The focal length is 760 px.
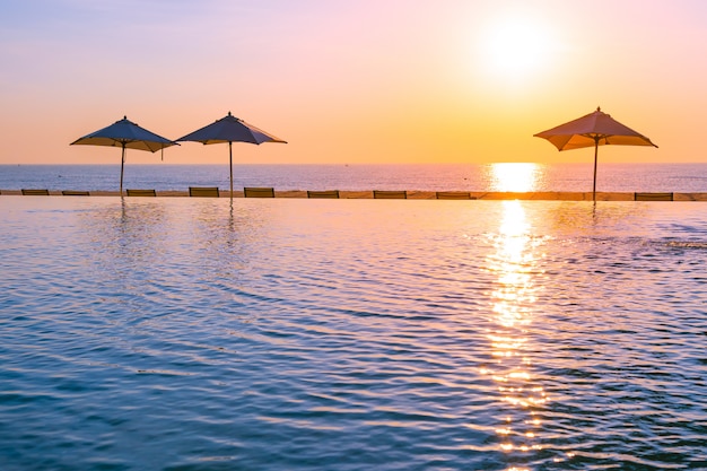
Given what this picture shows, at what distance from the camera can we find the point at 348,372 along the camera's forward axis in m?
8.12

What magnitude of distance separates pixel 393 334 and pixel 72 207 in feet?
86.1

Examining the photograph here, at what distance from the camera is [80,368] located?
823 centimetres

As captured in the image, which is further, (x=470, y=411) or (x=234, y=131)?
(x=234, y=131)

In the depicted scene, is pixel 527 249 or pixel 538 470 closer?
pixel 538 470

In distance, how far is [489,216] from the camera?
2914 cm

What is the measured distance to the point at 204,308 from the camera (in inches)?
454

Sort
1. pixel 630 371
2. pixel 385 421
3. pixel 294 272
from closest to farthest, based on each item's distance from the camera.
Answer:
pixel 385 421
pixel 630 371
pixel 294 272

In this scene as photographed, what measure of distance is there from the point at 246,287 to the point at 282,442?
7446 mm

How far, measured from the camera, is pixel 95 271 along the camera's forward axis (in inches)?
595

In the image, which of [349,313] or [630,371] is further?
[349,313]

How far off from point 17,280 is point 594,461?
38.2 ft

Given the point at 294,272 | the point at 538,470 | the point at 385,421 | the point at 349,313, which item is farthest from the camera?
the point at 294,272

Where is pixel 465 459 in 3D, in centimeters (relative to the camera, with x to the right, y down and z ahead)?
(85, 169, 578)

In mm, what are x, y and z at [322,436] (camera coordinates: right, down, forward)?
(-253, 1635, 6203)

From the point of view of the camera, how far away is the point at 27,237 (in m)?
21.2

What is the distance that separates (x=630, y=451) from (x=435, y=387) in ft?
6.90

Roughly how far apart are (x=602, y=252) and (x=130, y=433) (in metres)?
14.7

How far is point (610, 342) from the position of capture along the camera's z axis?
9547 mm

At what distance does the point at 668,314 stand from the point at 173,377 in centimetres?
734

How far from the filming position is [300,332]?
32.7 ft

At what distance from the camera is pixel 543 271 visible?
15703 millimetres

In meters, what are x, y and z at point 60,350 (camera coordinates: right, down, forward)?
(-3.46, 1.36, 9.00)
